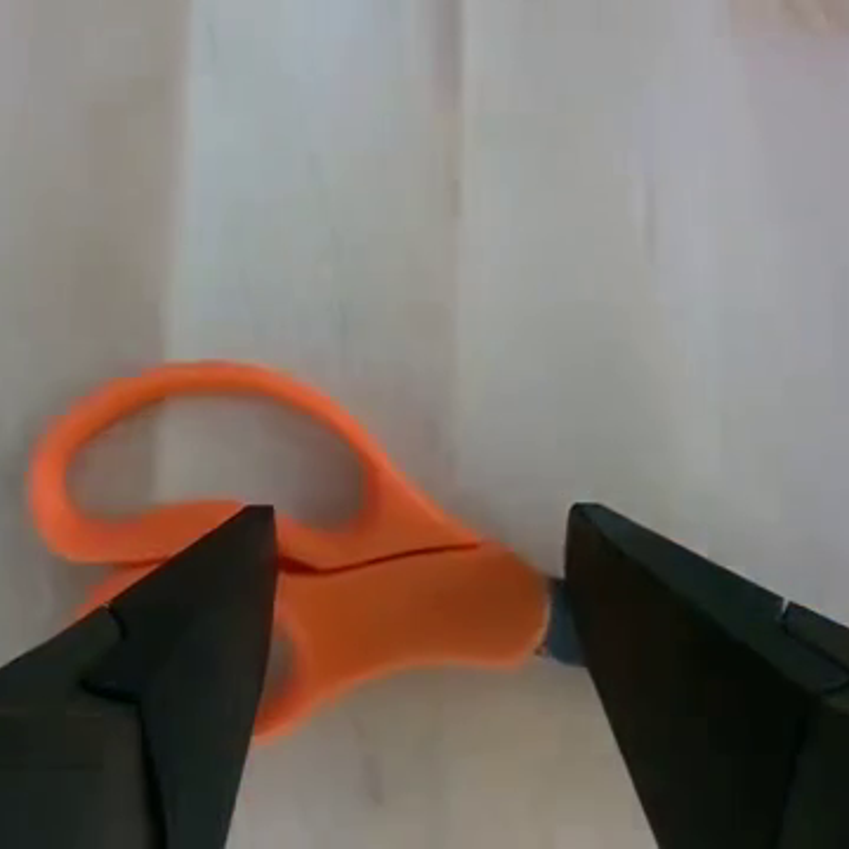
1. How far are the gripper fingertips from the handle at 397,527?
Close to 11 millimeters.
